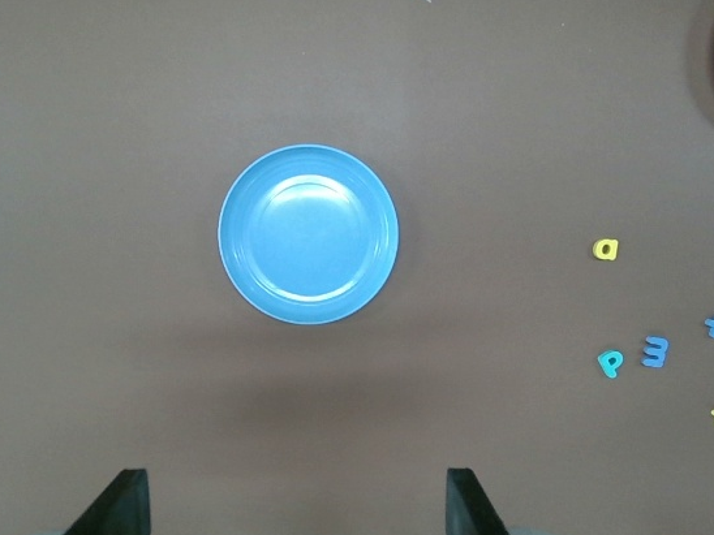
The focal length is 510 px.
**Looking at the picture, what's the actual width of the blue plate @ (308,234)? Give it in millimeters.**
The physical width of the blue plate @ (308,234) comes out to 197 mm.

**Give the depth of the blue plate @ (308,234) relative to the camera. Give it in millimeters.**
The range from the camera to the blue plate @ (308,234) is 570 mm.

